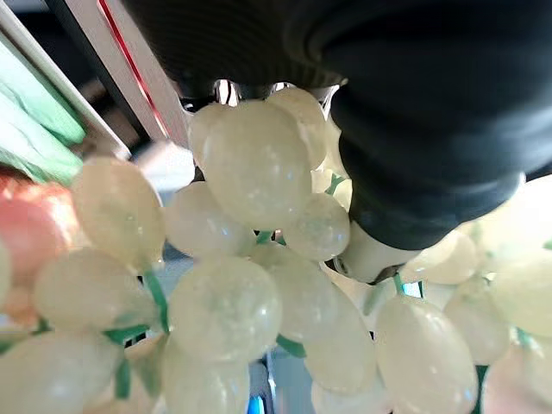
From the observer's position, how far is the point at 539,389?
8.5cm

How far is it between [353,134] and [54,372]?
0.100m

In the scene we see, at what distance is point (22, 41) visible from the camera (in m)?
0.356

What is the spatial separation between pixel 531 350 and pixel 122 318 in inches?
5.25

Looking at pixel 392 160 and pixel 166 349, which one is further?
pixel 166 349

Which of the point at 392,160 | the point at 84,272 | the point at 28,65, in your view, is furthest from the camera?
the point at 28,65

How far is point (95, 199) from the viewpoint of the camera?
0.085 m

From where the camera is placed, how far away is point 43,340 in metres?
0.079

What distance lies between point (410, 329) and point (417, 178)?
5.6 cm

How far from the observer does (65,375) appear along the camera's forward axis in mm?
73

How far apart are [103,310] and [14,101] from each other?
1.668 ft

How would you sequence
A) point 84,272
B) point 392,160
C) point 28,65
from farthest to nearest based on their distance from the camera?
point 28,65 > point 84,272 > point 392,160

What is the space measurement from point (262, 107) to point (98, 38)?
1.504ft

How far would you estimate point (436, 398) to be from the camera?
85 millimetres

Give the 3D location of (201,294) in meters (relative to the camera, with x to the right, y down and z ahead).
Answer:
(-0.023, 0.021, 0.079)

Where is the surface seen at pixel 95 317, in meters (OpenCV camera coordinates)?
(-0.055, 0.028, 0.080)

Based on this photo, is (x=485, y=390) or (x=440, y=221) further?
(x=485, y=390)

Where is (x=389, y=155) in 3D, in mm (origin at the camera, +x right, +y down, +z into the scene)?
(24, -15, 61)

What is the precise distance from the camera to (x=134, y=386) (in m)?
0.079

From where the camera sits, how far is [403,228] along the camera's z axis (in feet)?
0.238

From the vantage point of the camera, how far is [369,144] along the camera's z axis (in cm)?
6.3

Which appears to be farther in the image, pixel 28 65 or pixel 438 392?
pixel 28 65

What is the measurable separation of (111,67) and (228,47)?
0.500 m
